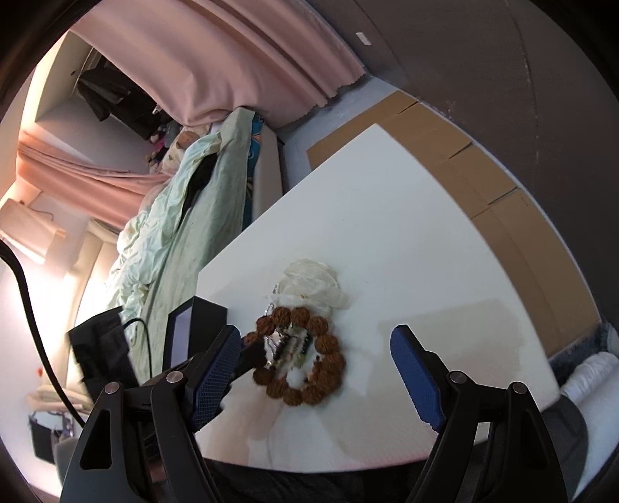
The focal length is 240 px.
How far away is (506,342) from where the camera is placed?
4.28 inches

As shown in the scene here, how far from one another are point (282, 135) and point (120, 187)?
1.510 meters

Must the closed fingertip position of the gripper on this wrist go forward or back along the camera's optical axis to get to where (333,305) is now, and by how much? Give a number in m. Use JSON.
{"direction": "forward", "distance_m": 0.087}

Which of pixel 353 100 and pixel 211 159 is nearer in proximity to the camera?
pixel 211 159

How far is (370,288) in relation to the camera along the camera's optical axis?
7.89 inches

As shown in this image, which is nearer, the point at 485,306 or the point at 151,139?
the point at 485,306

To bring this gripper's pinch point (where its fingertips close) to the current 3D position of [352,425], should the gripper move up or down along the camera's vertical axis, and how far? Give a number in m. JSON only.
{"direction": "down", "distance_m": 0.089}

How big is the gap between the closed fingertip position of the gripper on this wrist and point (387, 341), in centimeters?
7.3

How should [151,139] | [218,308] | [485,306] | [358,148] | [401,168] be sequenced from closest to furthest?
1. [485,306]
2. [401,168]
3. [358,148]
4. [218,308]
5. [151,139]

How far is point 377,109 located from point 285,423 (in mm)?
1360

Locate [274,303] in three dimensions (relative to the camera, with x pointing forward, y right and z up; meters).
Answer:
(0.227, -0.037, -0.036)

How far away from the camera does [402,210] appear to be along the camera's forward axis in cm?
20.6

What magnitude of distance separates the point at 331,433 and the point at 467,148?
2.920 ft

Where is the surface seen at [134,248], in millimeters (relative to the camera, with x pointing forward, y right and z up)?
(1159, -1099, 106)

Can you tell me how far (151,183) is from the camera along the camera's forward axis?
158.6cm

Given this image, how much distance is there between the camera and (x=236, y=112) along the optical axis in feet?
3.894

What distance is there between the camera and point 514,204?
18.71 inches

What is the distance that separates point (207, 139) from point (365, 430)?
101.6 centimetres

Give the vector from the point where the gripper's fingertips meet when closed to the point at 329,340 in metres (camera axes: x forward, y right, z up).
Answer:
(0.059, 0.012, -0.024)

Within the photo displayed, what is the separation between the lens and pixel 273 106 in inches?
51.68

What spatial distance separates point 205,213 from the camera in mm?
636

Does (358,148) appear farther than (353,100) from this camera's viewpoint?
No

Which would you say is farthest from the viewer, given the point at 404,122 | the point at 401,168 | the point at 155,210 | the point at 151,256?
the point at 155,210

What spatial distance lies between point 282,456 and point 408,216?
25.9 centimetres

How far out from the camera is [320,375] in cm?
17.7

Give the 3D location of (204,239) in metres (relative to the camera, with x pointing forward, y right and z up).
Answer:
(0.560, -0.275, 0.068)

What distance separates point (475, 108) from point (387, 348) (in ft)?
2.453
